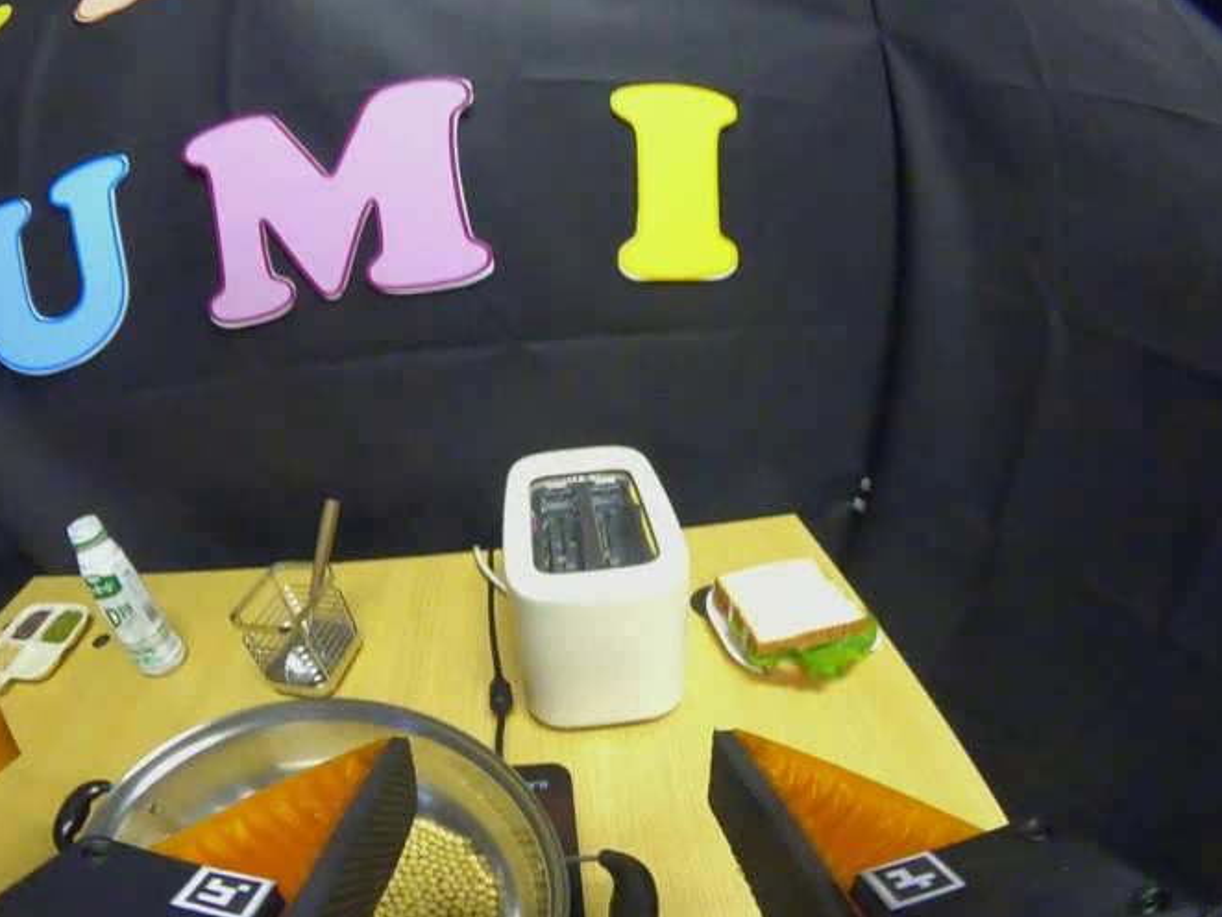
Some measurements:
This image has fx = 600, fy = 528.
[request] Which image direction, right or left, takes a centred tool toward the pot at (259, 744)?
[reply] left
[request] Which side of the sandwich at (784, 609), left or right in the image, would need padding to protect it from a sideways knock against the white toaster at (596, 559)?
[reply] left
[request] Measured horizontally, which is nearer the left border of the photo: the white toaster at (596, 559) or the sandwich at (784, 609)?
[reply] the white toaster
